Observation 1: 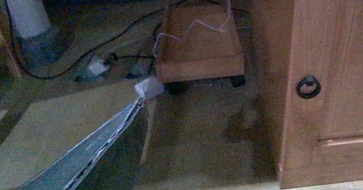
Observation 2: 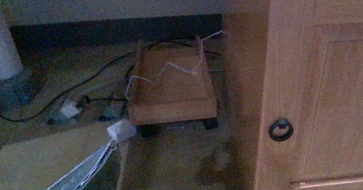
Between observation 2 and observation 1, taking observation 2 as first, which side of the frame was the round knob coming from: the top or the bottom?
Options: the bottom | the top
the bottom

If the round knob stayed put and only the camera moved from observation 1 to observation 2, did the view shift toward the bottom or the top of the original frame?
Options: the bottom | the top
the top

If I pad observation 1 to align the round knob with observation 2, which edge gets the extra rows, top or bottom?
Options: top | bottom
top

